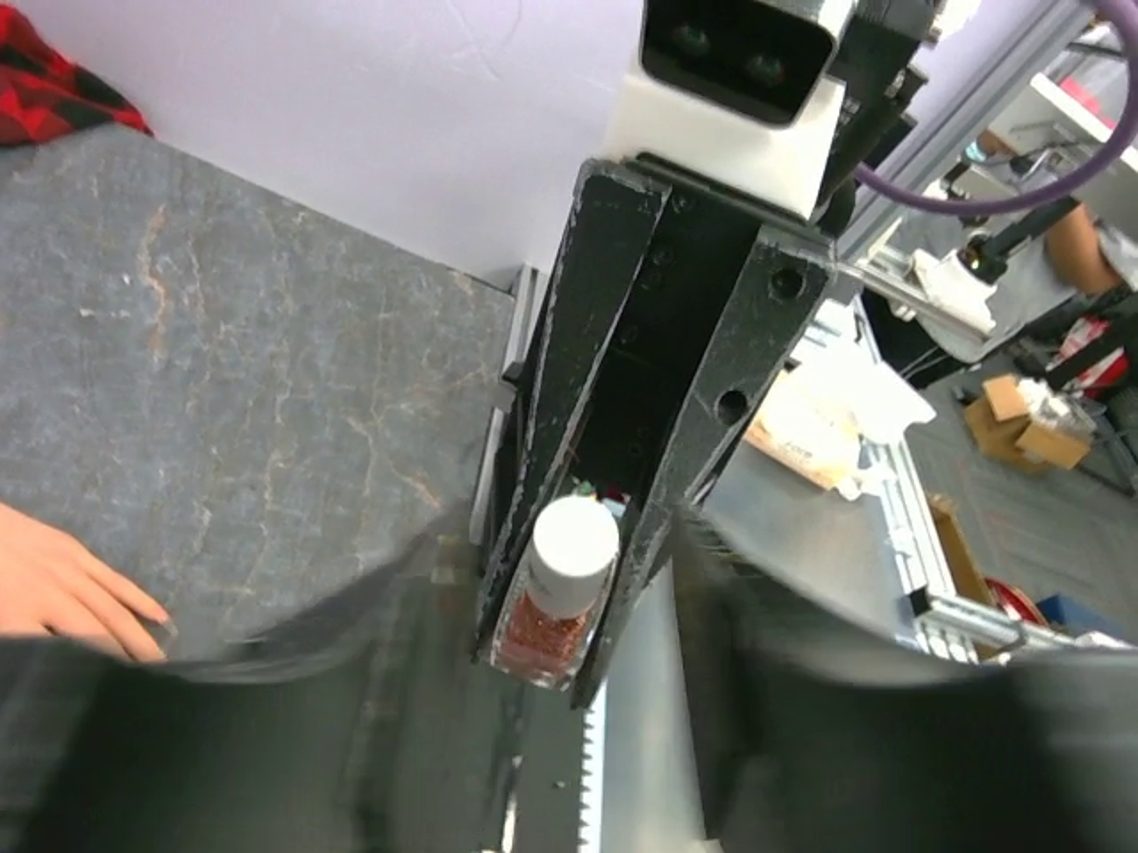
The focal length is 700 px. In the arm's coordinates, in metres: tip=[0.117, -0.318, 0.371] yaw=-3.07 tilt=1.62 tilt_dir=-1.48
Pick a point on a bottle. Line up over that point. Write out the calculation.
Bottle: at (555, 596)
Going straight down, the gripper lands at: (522, 578)
Gap right in the image ≈ -0.003 m
Gap up in the image ≈ -0.021 m
Image right, in the arm's axes = (cos(yaw), sin(yaw)) = (cos(-3.07), sin(-3.07)) = (-0.997, -0.072)
Image up, in the arm's axes = (-sin(yaw), cos(yaw)) = (0.072, -0.997)
Move = gap right × image right + gap up × image up = -0.003 × (-0.997, -0.072) + (-0.021) × (0.072, -0.997) = (0.001, 0.021) m
New position = tip + move = (0.117, -0.318) + (0.001, 0.021) = (0.118, -0.297) m
Distance to move = √(0.001² + 0.021²) = 0.021 m
Lined up already (within 0.02 m)? 0.021 ≥ 0.02, so no
